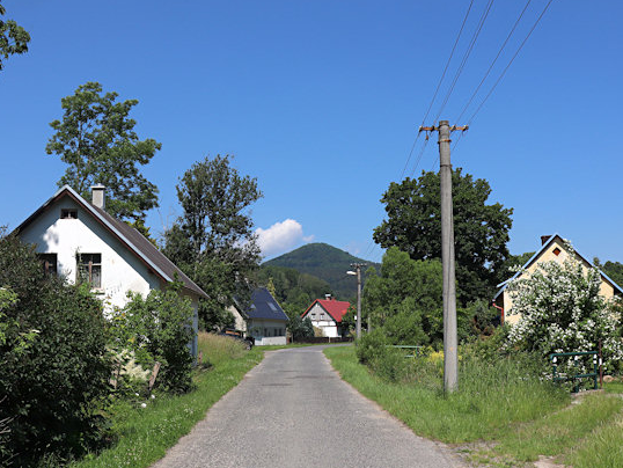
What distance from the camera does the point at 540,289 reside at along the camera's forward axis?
16.7 m

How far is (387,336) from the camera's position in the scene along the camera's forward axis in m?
26.2

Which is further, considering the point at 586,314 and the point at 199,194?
the point at 199,194

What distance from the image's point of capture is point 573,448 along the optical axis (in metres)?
7.96

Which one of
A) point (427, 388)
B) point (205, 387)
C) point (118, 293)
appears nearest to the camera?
point (427, 388)

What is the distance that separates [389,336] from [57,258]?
1483 centimetres

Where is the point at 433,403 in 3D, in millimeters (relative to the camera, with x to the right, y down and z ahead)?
(2686, 3730, 12450)

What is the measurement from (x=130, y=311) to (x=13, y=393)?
33.0ft

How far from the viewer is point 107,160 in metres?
41.2

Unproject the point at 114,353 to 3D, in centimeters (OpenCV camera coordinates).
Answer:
(-300, 182, 875)

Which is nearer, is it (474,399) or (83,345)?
(83,345)

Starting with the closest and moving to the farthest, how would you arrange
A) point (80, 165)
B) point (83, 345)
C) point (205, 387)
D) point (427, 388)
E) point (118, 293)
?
point (83, 345)
point (427, 388)
point (205, 387)
point (118, 293)
point (80, 165)

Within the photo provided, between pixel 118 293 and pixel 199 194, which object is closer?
pixel 118 293

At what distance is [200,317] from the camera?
137ft

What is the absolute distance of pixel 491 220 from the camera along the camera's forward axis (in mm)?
51180

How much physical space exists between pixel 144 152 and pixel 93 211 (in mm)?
19619

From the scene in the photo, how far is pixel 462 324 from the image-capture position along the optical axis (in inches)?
1374

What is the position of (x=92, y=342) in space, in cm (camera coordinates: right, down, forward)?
(-307, 152, 807)

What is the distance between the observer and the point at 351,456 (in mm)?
8444

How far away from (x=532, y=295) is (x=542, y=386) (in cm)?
508

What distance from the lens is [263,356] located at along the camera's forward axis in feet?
139

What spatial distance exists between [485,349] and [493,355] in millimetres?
1726

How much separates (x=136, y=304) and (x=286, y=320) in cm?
6311
